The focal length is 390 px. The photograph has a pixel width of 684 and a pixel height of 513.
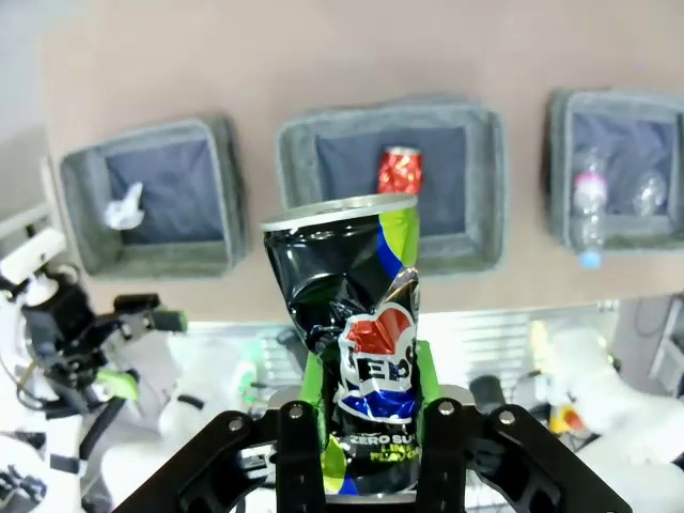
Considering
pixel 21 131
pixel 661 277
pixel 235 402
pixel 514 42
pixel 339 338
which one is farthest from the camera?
pixel 21 131

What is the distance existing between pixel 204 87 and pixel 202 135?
0.242ft

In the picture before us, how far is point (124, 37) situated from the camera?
1.587 ft

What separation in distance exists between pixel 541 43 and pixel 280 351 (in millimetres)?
762

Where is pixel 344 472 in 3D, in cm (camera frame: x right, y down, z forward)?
(0.2, 7.2, 12.4)

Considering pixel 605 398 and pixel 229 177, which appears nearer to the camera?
pixel 229 177

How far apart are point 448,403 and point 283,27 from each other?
1.737 ft

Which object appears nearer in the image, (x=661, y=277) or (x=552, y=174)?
(x=552, y=174)

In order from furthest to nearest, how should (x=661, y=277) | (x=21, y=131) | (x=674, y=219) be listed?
(x=21, y=131), (x=661, y=277), (x=674, y=219)

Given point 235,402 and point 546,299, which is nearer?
point 546,299

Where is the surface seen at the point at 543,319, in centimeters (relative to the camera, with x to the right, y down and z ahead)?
(44.2, 11.3, 76.7)

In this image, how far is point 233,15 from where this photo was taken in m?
0.465

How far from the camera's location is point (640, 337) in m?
1.552

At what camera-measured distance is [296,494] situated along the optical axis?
0.078 m

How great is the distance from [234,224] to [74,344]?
280mm

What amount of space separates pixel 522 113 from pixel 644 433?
0.533 metres

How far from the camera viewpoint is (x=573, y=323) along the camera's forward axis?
0.749m

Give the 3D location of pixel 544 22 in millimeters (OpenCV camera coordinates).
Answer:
(290, -343, 422)

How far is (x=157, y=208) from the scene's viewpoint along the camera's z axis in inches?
23.28

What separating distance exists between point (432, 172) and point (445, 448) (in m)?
0.486

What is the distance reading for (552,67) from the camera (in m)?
0.449

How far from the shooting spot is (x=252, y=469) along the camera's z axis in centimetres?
10.0

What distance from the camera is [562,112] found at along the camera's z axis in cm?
42.3
